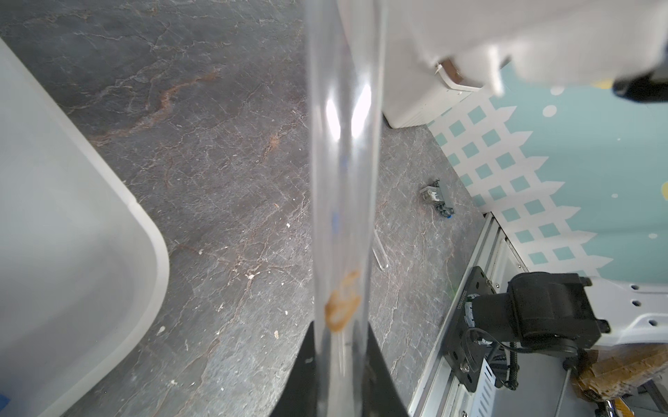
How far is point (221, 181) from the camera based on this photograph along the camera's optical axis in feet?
0.773

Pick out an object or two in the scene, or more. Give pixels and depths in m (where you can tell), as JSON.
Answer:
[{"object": "clear tube", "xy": [343, 144]}, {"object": "tray", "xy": [151, 231], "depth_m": 0.135}]

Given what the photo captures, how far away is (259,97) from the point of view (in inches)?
12.02

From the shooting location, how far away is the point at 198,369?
0.570 ft

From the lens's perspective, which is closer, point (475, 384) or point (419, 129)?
point (475, 384)

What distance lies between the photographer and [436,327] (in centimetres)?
33.5

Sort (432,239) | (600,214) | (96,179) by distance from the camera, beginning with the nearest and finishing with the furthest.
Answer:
(96,179), (432,239), (600,214)

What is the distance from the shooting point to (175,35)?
0.877ft

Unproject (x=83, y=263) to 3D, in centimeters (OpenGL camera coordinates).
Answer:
(-17.4, -3.9, -15.9)

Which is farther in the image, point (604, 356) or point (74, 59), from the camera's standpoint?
point (604, 356)

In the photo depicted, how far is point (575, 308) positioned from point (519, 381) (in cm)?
21.2

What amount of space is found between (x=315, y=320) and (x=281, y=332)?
168 mm

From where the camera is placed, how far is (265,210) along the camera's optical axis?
251mm

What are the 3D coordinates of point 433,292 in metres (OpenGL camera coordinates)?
(0.149, -0.130, -0.360)

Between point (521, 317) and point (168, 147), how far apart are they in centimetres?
44.6

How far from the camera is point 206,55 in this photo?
282 mm

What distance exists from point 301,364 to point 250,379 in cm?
15.9

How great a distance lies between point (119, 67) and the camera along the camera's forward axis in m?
0.220
